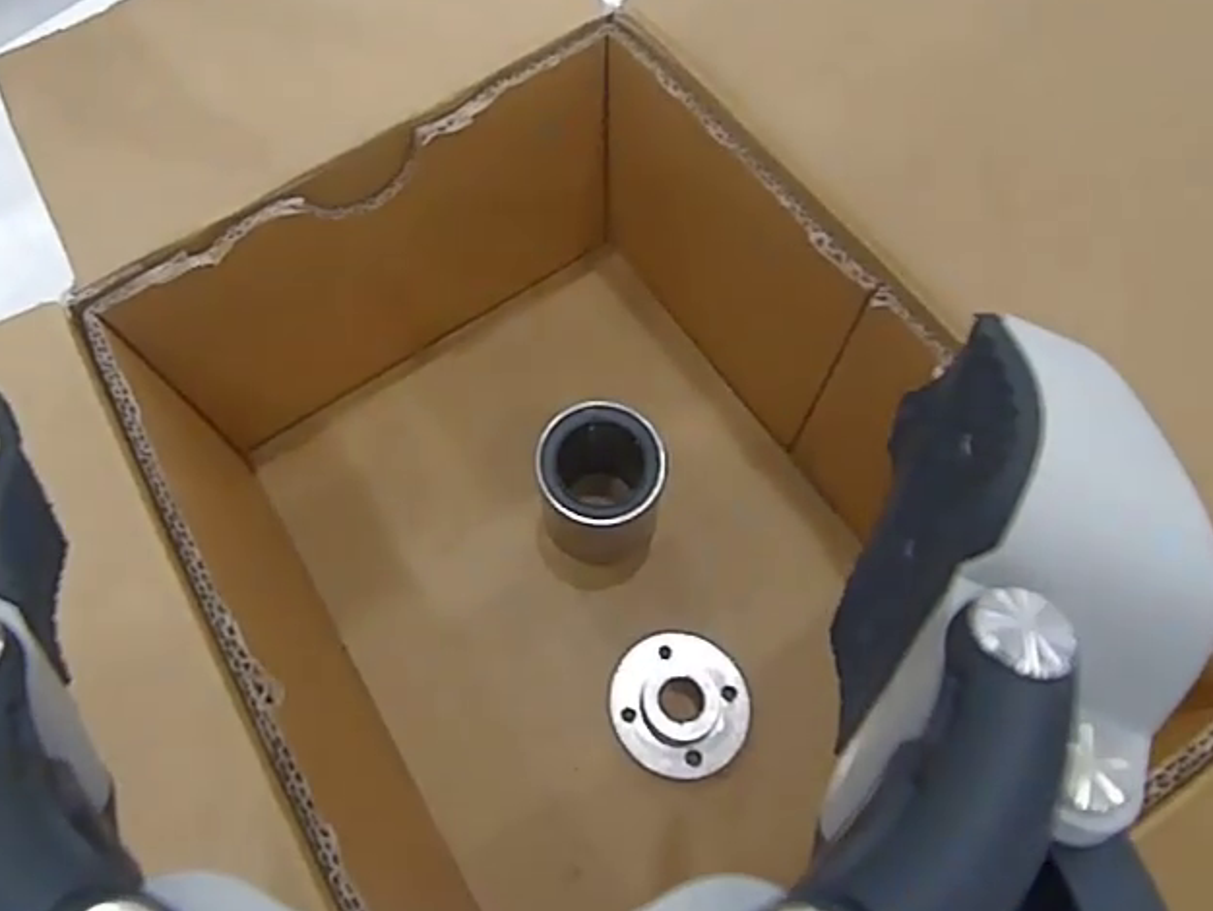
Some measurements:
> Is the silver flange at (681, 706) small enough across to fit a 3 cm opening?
No
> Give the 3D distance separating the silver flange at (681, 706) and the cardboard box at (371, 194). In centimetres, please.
24.3 cm
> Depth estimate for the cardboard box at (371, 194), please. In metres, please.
0.361 m
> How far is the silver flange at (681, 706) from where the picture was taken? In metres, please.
0.379 m
